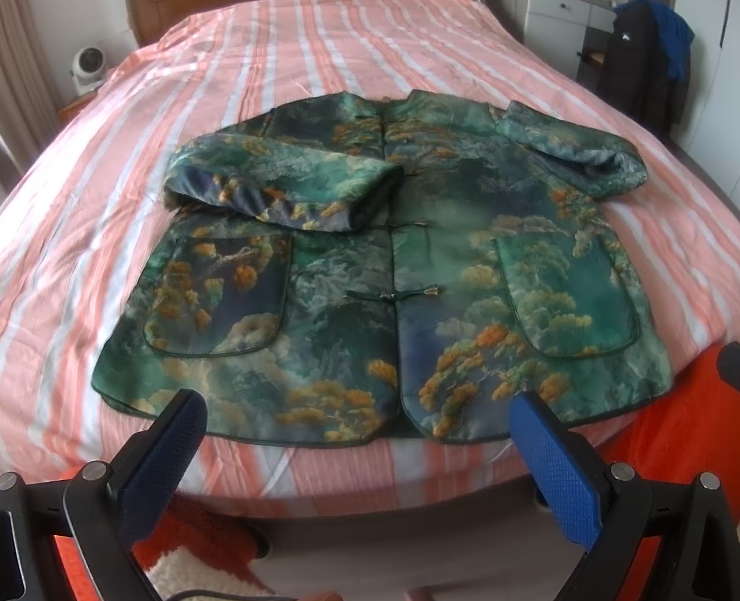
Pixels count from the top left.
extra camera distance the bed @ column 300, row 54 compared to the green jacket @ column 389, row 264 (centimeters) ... 60
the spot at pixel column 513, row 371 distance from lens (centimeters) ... 29
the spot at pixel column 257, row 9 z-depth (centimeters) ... 125
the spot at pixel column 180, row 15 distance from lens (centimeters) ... 133
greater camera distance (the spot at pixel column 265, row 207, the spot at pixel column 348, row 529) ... spot at pixel column 348, row 529
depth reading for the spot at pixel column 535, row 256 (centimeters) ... 35
